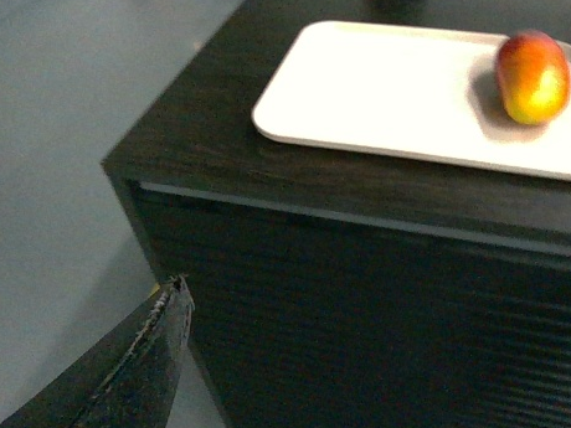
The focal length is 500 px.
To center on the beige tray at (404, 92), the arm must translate right.
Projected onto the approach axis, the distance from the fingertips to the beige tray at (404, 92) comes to 39.2 centimeters.
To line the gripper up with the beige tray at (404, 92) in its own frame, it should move 5.1 centimeters right and 10.7 centimeters down.
